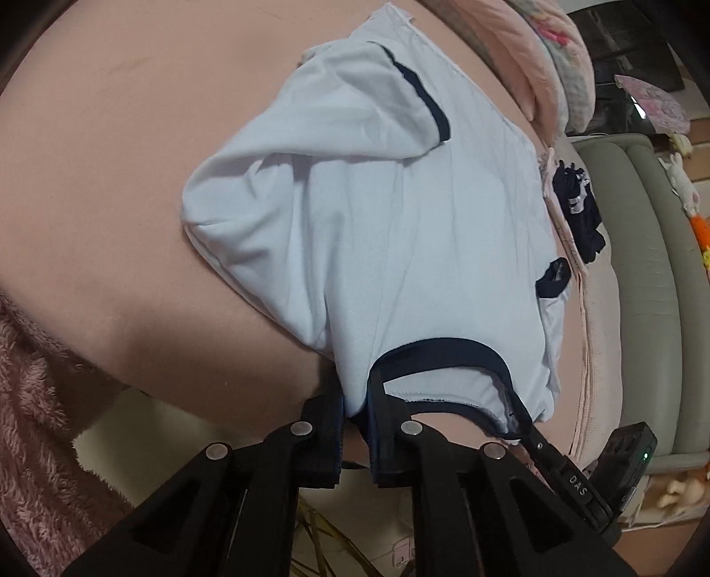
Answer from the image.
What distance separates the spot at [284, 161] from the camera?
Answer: 0.122 m.
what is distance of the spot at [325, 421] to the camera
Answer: 0.087 m.
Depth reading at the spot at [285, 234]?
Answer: 0.121 m.
